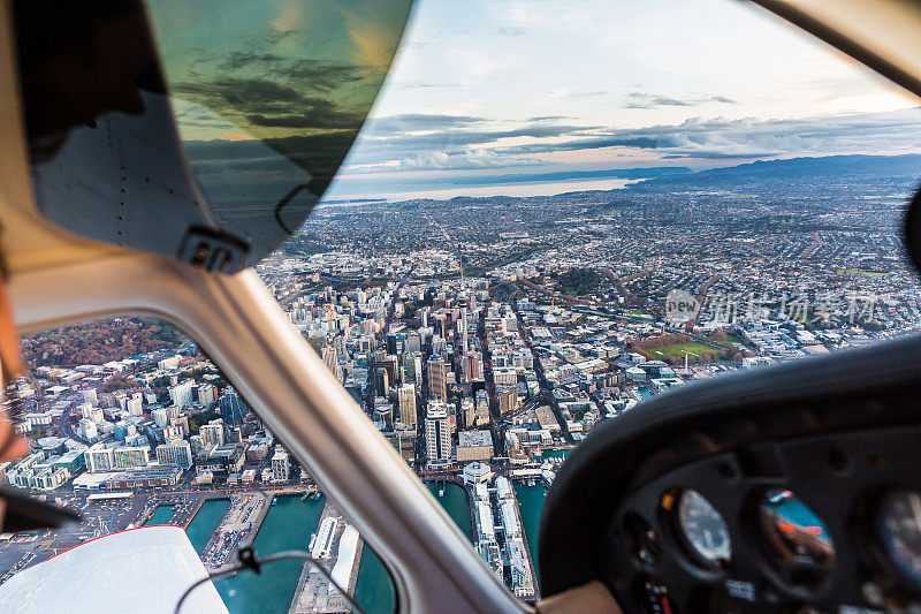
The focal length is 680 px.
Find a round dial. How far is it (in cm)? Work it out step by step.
Pixel: (703, 529)
Endpoints: (684, 491), (722, 562)
Size in pixels = sqrt((722 - 684)^2 + (562 - 491)^2) = 81 px
Real size ≈ 7.6 cm
Depth = focal length * real size / size in pixels = 680 * 7.6 / 81 = 63.8 cm
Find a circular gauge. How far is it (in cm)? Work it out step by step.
Pixel: (796, 531)
Endpoints: (765, 493), (824, 567)
Size in pixels = sqrt((824 - 765)^2 + (567 - 493)^2) = 95 px
Real size ≈ 7.8 cm
Depth = focal length * real size / size in pixels = 680 * 7.8 / 95 = 55.8 cm
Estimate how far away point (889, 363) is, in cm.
47.6
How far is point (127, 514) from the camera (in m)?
0.713
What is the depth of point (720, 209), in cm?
71.1
